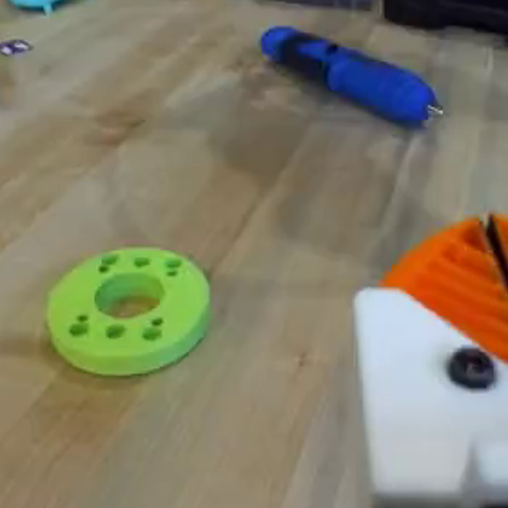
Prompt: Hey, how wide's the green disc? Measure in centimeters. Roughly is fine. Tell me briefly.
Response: 9cm wide.

